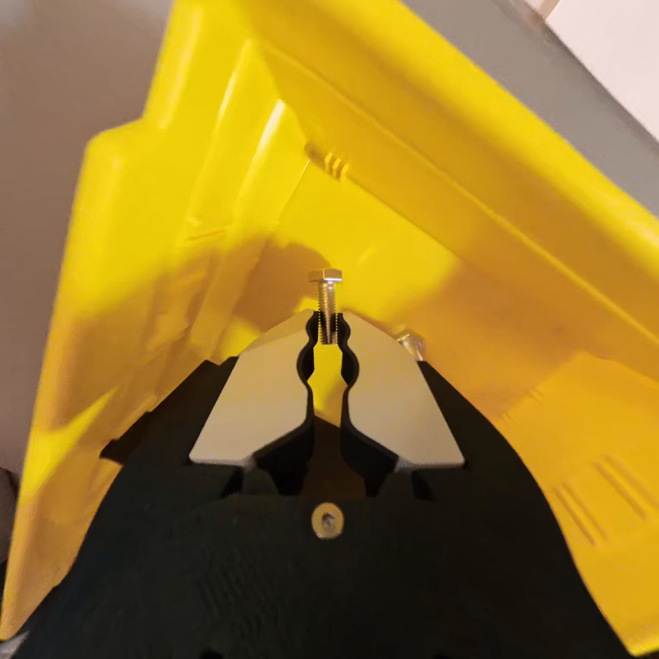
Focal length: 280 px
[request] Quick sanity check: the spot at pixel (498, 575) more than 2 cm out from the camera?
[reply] yes
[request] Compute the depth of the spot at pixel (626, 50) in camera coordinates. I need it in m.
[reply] 0.11 m
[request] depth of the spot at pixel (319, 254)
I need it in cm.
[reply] 15 cm
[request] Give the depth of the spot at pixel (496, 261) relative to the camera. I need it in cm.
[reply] 11 cm
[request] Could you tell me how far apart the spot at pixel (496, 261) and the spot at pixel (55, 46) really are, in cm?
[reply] 21 cm
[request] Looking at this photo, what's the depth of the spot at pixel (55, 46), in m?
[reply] 0.12 m
